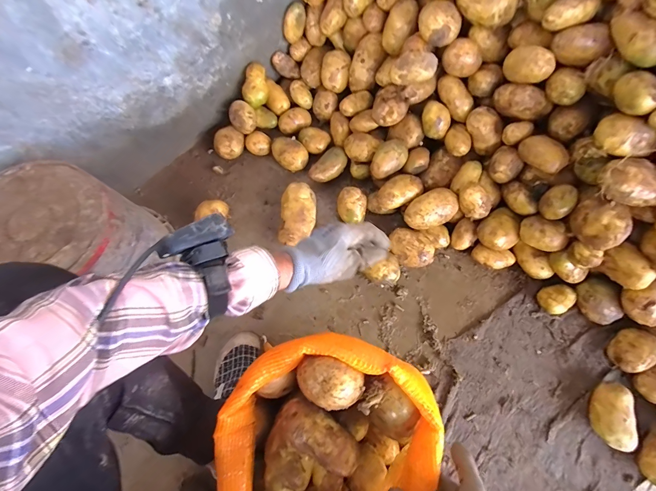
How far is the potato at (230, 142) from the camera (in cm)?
74.3
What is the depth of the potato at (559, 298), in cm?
61.4
